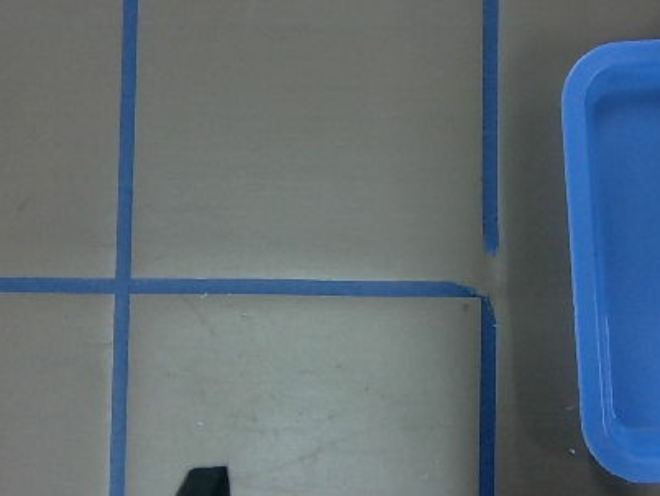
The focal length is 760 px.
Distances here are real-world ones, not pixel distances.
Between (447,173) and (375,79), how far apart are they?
0.078m

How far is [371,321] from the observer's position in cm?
50.0

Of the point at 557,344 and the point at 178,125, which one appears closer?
the point at 557,344

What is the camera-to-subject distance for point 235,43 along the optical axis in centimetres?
51.0

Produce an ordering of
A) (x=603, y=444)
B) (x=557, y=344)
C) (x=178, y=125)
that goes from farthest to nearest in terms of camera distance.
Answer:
(x=178, y=125) → (x=557, y=344) → (x=603, y=444)

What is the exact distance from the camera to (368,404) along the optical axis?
50.2 centimetres

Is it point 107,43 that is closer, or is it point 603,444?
point 603,444

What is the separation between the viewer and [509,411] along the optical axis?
0.488 m

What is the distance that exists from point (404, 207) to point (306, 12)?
14.6 centimetres

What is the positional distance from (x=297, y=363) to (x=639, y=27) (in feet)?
1.027

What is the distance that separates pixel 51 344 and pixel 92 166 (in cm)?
12.1

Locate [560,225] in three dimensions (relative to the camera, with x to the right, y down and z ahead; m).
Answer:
(0.149, -0.014, 0.481)

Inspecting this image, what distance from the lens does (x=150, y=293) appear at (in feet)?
1.710

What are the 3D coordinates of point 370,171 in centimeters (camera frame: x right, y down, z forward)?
(2.6, -5.0, 49.9)

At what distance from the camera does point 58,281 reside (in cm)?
53.0

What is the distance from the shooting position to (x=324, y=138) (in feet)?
1.650

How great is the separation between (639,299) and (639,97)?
13.0cm

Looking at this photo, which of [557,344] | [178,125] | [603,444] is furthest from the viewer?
[178,125]

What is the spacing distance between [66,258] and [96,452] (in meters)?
0.129

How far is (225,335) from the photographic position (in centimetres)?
51.4

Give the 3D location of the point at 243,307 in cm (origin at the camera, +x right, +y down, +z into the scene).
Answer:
(-5.6, 3.9, 51.2)

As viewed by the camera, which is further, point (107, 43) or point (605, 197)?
point (107, 43)

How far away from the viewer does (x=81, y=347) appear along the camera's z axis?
0.528 m
